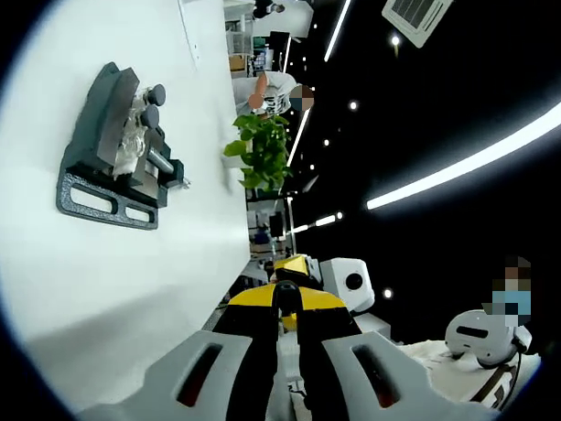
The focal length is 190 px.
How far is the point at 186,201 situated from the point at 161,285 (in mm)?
175

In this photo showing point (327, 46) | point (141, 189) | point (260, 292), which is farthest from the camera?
point (327, 46)

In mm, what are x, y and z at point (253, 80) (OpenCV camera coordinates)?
(-253, -1163, 1452)

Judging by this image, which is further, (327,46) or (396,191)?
(327,46)

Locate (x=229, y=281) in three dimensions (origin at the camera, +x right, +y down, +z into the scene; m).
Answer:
(-0.191, 0.264, 0.670)

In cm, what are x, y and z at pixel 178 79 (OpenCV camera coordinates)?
(-18.9, -23.8, 25.7)

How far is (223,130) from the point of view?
798mm

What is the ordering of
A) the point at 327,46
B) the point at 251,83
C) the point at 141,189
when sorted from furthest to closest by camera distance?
the point at 327,46 > the point at 251,83 > the point at 141,189

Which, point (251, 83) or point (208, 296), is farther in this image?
point (251, 83)

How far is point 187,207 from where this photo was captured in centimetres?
33.5

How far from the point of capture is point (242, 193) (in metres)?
1.562

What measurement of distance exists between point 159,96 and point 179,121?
222 mm

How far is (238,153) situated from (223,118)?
0.869 feet

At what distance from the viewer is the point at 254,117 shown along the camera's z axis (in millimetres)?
705

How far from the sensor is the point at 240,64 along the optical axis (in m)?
3.158

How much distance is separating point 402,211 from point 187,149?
129.73 inches

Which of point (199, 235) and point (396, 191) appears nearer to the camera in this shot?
point (199, 235)

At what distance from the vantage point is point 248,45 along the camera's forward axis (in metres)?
2.297

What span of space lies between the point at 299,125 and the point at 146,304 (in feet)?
19.790

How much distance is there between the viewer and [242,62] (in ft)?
10.286

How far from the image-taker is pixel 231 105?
3.449 ft

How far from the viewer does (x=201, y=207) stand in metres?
0.437

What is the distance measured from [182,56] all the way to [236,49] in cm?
320.9
